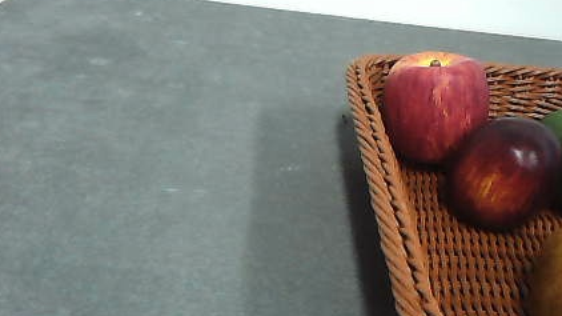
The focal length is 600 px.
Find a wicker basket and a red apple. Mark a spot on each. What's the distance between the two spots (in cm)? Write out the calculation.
Wicker basket: at (457, 274), depth ≈ 31.8 cm
Red apple: at (436, 90), depth ≈ 36.8 cm
Difference across the image ≈ 10.5 cm
Depth difference = 36.8 - 31.8 = 5.0 cm
Distance = sqrt(difference across the image^2 + depth difference^2) = sqrt(10.5^2 + 5.0^2) = 11.6 cm
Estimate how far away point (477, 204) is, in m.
0.337
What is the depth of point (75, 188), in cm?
35.7
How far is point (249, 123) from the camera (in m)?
0.456
